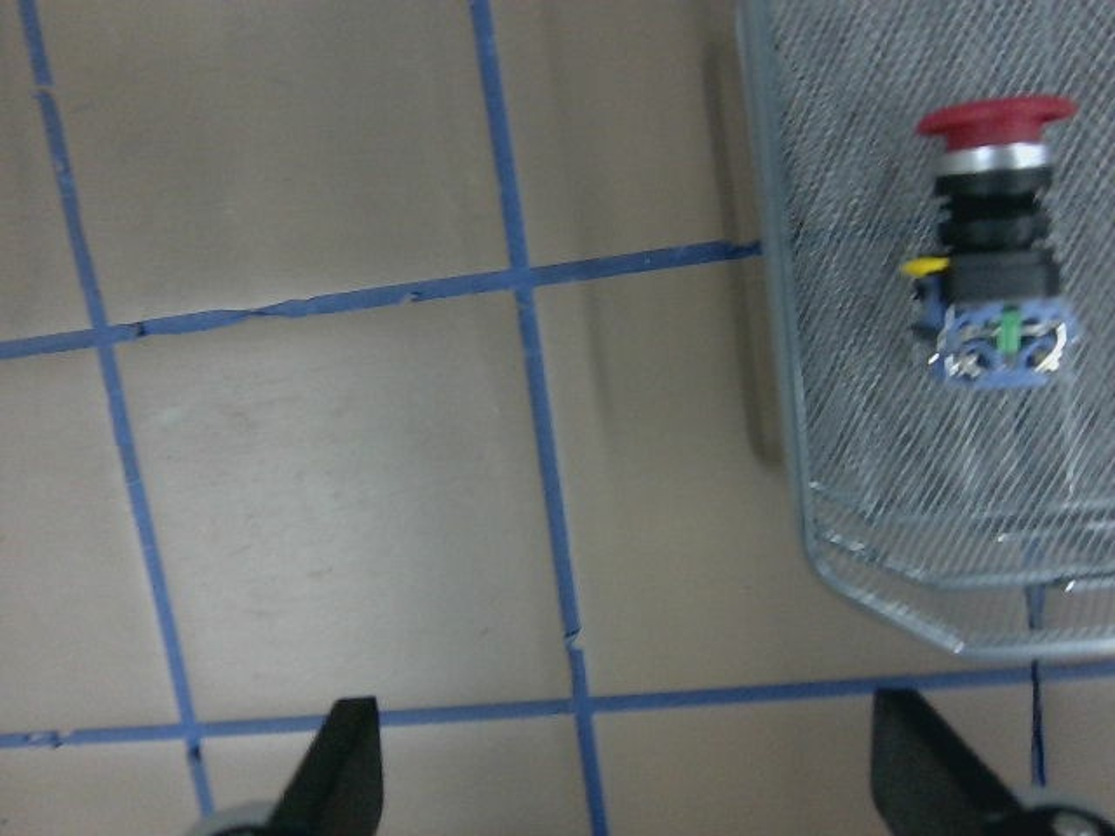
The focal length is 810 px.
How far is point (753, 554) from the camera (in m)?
0.429
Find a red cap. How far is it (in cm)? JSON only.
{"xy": [993, 121], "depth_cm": 26.0}
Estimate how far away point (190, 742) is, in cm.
49.0
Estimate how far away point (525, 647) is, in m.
0.453
